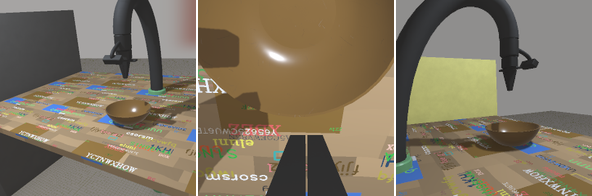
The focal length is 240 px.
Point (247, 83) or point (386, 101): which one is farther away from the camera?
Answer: point (386, 101)
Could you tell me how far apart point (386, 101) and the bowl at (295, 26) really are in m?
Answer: 0.149
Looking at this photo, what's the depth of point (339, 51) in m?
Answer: 0.252
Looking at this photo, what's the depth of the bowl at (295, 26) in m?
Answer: 0.247
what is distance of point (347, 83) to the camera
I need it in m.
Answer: 0.245
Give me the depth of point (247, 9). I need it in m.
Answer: 0.236
